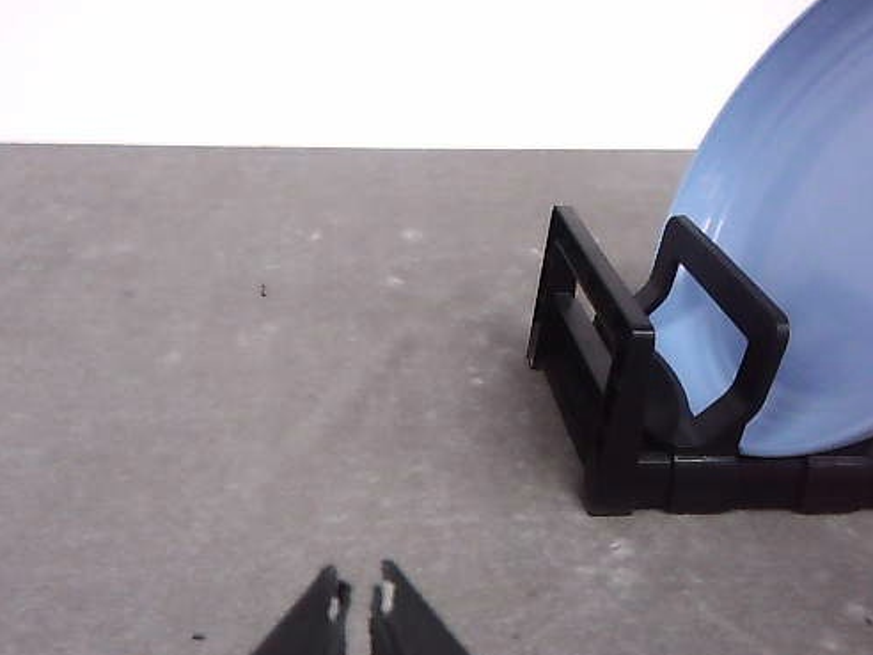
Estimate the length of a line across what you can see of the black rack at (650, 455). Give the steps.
Real span ≈ 10.5 cm
Edges: (716, 245), (716, 510)
Span in pixels = 510 - 245 = 265 px
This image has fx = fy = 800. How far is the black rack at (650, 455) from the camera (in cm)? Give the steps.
Distance from the camera = focal length × real span / span in pixels = 800 × 10.5 / 265 = 31.7 cm
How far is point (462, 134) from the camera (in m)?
0.70
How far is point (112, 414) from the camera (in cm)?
36.0
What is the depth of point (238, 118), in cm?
68.7
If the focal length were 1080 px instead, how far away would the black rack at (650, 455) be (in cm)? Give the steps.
Distance from the camera = focal length × real span / span in pixels = 1080 × 10.5 / 265 = 42.8 cm
